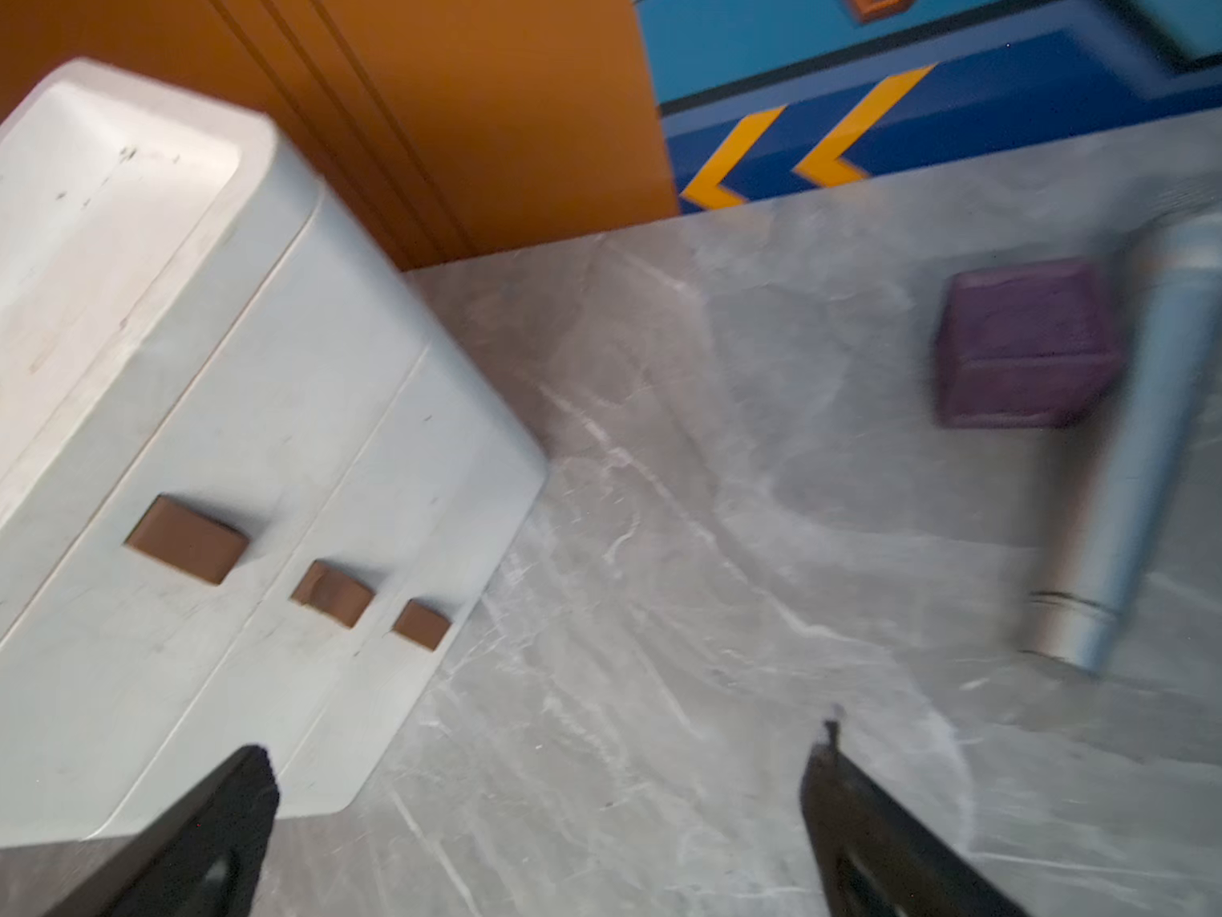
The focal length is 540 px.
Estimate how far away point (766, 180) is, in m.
0.423
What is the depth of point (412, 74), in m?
0.419
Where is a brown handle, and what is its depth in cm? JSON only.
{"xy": [188, 539], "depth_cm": 20.0}
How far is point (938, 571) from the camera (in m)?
0.269
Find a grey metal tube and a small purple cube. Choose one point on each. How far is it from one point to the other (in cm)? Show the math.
Grey metal tube: at (1154, 429), depth ≈ 23.2 cm
Small purple cube: at (1025, 342), depth ≈ 24.6 cm
Offset across the image ≈ 5.8 cm
Depth offset = 24.6 - 23.2 = 1.4 cm
Total distance = sqrt(offset across the image^2 + depth offset^2) = sqrt(5.8^2 + 1.4^2) = 6.0 cm
